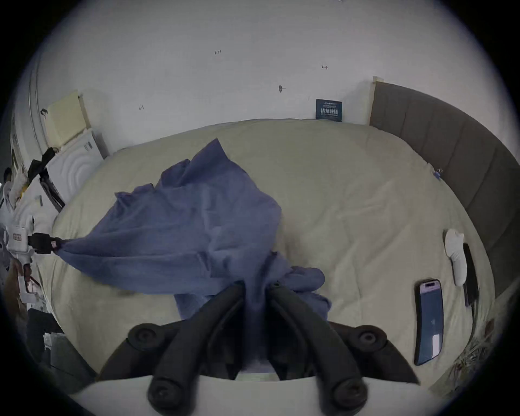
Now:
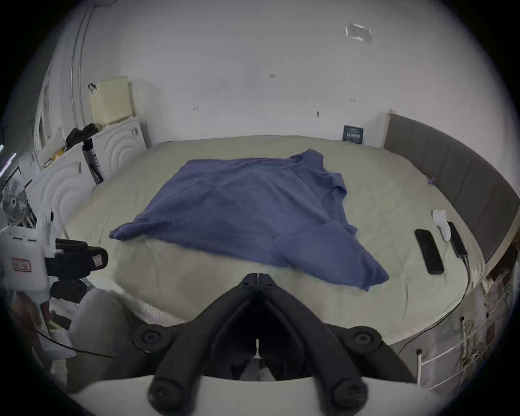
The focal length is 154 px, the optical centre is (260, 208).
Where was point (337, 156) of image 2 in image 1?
[300, 143]
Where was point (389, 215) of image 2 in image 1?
[373, 264]
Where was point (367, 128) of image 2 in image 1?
[347, 101]
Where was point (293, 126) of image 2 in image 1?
[251, 109]
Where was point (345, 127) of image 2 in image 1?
[318, 101]
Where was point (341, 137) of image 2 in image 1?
[314, 114]
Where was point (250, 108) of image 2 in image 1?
[197, 95]
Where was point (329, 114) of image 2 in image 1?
[296, 88]
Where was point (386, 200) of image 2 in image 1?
[372, 226]
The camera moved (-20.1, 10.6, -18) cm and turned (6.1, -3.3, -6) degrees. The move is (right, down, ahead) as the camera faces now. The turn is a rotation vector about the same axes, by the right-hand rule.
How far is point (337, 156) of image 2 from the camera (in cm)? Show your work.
Same point in image 1: (300, 143)
Lens distortion: too large to triangulate
Estimated depth ≈ 68.2 cm
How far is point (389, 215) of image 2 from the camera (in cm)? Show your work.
Same point in image 1: (373, 264)
Lens distortion: too large to triangulate
Estimated depth ≈ 34.7 cm
